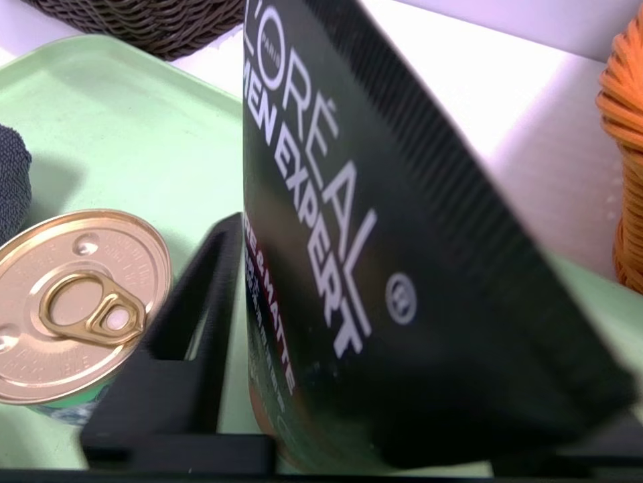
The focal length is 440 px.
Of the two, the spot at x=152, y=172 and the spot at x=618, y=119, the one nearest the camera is the spot at x=618, y=119.
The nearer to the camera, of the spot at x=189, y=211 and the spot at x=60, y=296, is the spot at x=60, y=296.
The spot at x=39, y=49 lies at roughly 26.8 cm from the camera.
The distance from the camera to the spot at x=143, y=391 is 9.0 cm.
